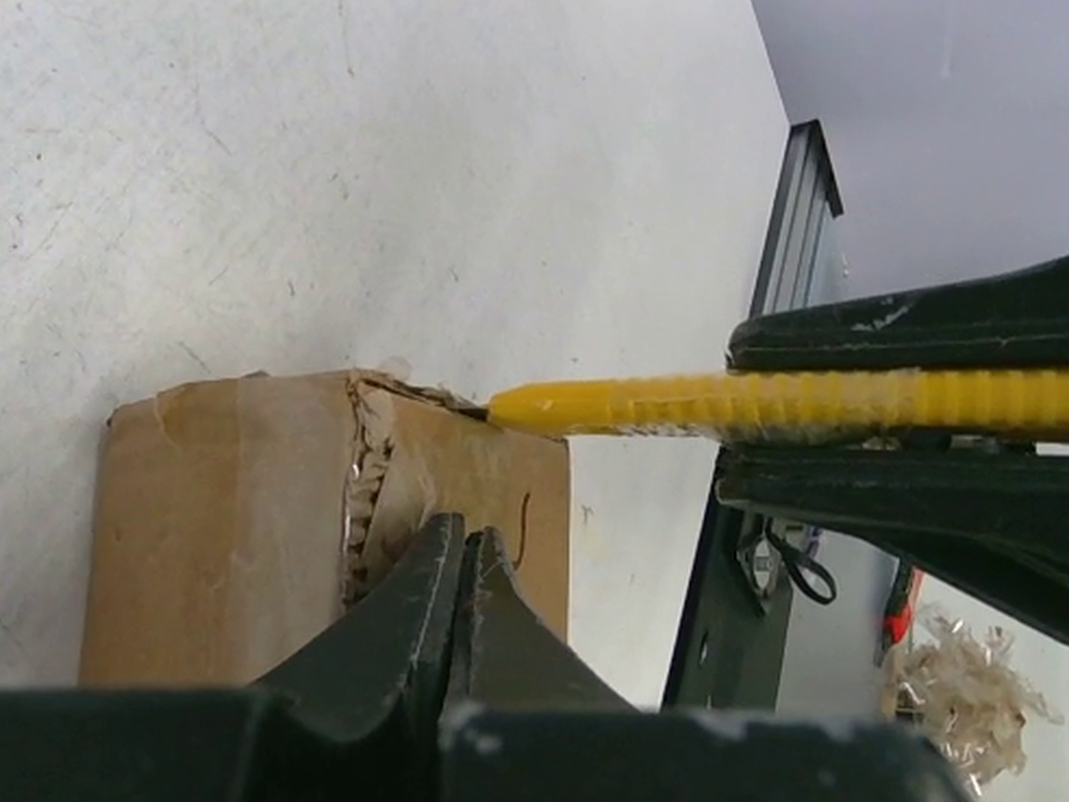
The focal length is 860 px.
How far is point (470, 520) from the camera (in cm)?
16.0
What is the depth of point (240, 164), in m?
0.21
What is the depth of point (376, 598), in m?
0.10
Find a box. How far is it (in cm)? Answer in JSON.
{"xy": [261, 498], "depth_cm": 14.7}
